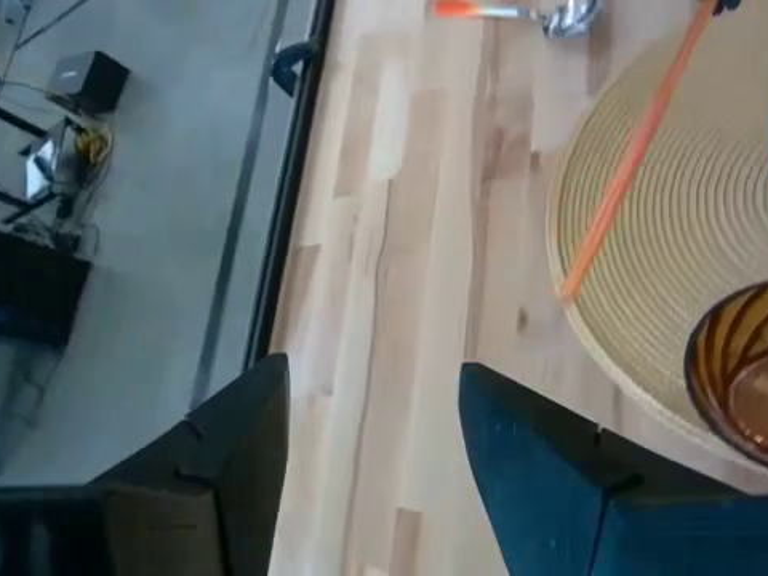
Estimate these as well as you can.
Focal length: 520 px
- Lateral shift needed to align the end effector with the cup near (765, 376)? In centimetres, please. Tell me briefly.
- 25.3 centimeters right, roughly.
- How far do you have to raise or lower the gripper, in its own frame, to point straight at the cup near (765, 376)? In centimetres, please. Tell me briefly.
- It's 9.8 centimeters down in the gripper's frame.
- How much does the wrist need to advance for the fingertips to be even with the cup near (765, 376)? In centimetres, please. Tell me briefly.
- 17.9 centimeters from the fingertips.
